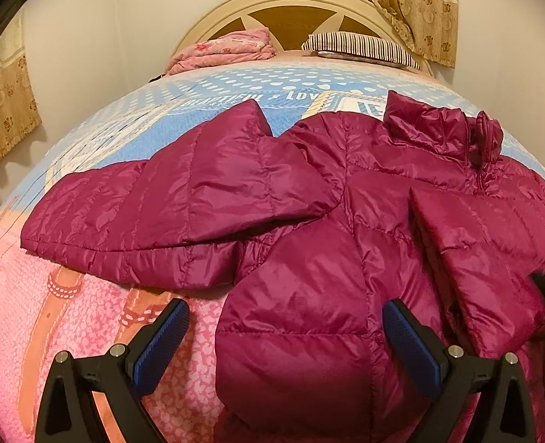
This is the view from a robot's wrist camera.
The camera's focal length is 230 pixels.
Operator: depth of the surface at (438, 343)
Report lengths in cm. Round it. Number only.
Robot: 6
Operator: checking depth order, the surface at (377, 302) or the surface at (434, 344) nearer the camera?
Robot: surface at (434, 344)
Operator: Can you tell how far the surface at (405, 104) is from the camera? Report lengths in cm. Round it. Number only.
Robot: 23
Operator: Does the gap between the lens and the surface at (425, 316) exceed 20 centimetres?
Robot: No
Operator: Range to the surface at (160, 395)? Report lengths in cm. Round it. Number only.
Robot: 9
Operator: Along the viewing direction, how far away is the surface at (432, 99)? Report lengths in cm. Round it. Number only.
Robot: 48
